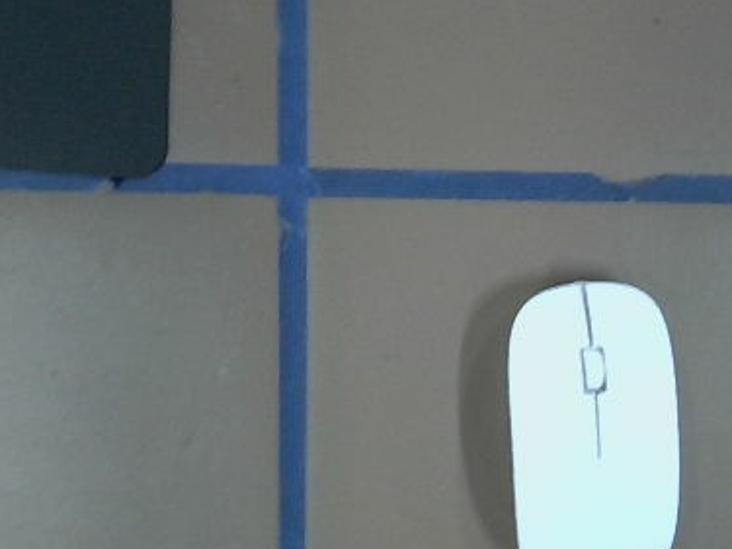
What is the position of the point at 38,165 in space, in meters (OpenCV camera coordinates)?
(-0.107, -0.036, 0.309)

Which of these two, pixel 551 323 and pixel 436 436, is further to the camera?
pixel 436 436

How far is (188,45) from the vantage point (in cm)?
30.3

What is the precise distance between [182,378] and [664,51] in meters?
0.199

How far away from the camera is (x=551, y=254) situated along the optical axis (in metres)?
0.314

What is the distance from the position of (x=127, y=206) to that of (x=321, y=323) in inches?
2.97

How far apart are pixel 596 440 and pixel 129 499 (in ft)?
0.547

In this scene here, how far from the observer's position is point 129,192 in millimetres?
311

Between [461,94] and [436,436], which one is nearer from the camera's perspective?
[461,94]

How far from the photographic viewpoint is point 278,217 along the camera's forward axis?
12.30 inches

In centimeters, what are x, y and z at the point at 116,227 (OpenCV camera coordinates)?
(-8.3, -1.6, 31.3)

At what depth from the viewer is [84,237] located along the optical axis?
1.030 feet

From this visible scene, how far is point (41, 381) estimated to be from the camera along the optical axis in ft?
1.060

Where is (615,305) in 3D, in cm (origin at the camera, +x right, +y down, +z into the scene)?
(8.4, 1.0, 30.0)

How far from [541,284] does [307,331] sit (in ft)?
0.275

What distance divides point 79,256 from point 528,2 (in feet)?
0.565

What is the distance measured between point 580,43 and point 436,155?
0.198ft

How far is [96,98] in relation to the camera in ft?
1.002

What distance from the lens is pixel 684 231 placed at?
312 mm

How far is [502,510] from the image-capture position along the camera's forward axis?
13.00 inches

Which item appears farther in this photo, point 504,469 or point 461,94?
point 504,469
